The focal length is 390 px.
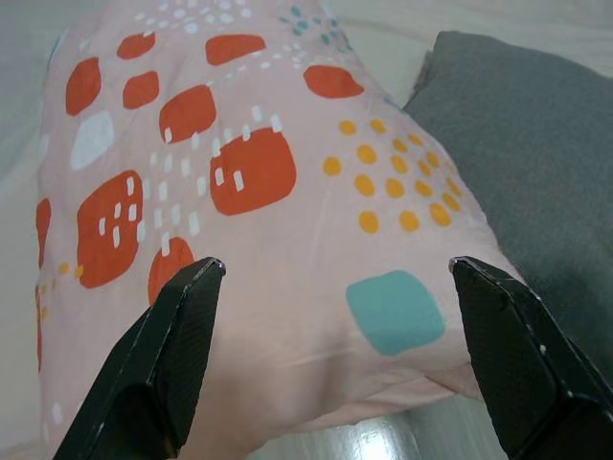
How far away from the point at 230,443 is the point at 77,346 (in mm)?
120

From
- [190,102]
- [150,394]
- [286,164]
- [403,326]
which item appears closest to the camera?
[150,394]

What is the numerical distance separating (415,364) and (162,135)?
251mm

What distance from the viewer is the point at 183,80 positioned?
1.113 ft

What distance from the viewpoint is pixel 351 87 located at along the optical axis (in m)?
0.317

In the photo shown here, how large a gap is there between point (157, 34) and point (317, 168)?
0.257 m

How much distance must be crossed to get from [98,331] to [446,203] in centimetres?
24.2

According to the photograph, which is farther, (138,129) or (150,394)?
(138,129)

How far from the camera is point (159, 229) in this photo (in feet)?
0.885

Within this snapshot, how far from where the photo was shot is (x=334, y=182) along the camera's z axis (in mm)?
256

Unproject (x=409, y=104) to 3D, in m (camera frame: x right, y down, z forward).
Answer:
(0.110, -0.141, 0.444)

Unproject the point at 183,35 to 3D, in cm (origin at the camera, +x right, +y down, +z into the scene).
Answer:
(-12.6, -18.9, 38.2)

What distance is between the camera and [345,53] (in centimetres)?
40.4

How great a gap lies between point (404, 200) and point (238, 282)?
11.6 centimetres

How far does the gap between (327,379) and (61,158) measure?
29.3 centimetres

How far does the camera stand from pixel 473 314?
3.89 inches

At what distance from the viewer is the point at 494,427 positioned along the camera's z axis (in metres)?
0.084

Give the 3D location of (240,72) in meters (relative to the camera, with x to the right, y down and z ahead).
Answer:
(-0.059, -0.130, 0.325)

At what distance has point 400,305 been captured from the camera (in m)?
0.224

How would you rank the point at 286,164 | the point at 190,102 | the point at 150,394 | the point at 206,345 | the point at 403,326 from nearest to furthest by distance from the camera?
the point at 150,394, the point at 206,345, the point at 403,326, the point at 286,164, the point at 190,102

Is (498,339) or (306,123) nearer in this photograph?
(498,339)

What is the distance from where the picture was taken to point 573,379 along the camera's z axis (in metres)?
0.066

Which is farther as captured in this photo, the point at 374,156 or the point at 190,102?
the point at 190,102
